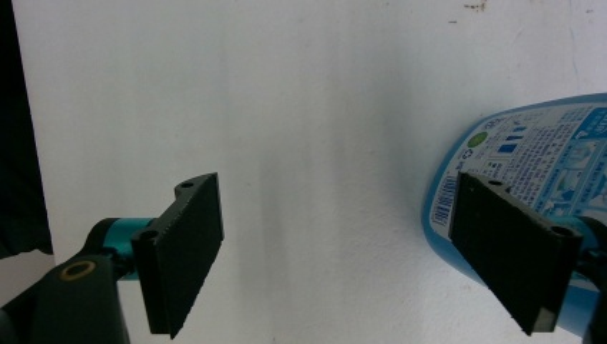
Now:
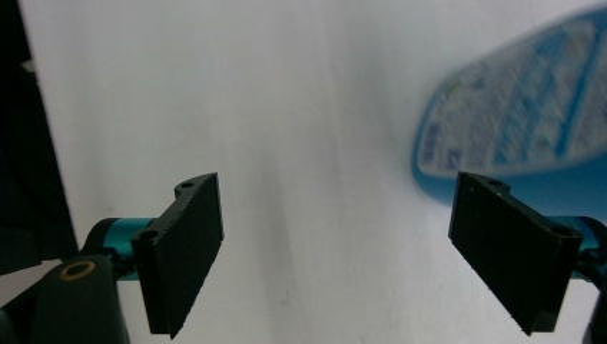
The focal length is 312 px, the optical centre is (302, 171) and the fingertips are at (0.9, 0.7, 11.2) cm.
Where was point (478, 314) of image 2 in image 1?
out of view
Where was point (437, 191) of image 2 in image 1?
[449, 253]
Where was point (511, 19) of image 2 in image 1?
[550, 65]
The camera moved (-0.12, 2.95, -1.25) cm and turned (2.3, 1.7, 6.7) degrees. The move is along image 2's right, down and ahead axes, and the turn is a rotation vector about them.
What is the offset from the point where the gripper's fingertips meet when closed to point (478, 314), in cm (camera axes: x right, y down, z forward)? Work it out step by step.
In image 1: out of view, so can't triangulate
Depth ≈ 20.5 cm
Right of the camera ≈ 11.7 cm
Down from the camera ≈ 9.5 cm
From the fingertips = (right, down, depth) - fingertips = (11.7, 9.5, 20.5) - (0.9, 0.7, 11.2) = (10.8, 8.8, 9.3) cm
Would closing now pinch that exact spot? no
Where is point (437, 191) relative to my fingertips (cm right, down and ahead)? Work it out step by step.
In image 1: (449, 253)
Lens distortion: small
With the camera's turn undone = (449, 253) rotated by (-2.3, -1.7, -6.7) degrees = (448, 248)
Shift in y = 248 - 191 = 57 px
Pixels from centre = 248 - 171 = 77 px
Depth = (focal length × move down - pixels from centre × move ahead) / shift = (312 × 2.95 - 77 × (-1.25)) / 57 = (920.4 - (-96.25)) / 57 = 1016.65 / 57 = 17.8 cm
Right of the camera = (x - centre x) × depth / focal length = (437 - 302) × 17.8 / 312 = 7.7 cm
Down from the camera = (y - centre y) × depth / focal length = (191 - 171) × 17.8 / 312 = 1.1 cm
From the fingertips = (right, down, depth) - fingertips = (7.7, 1.1, 17.8) - (0.9, 0.7, 11.2) = (6.8, 0.4, 6.6) cm
Would closing now pinch that exact spot? no
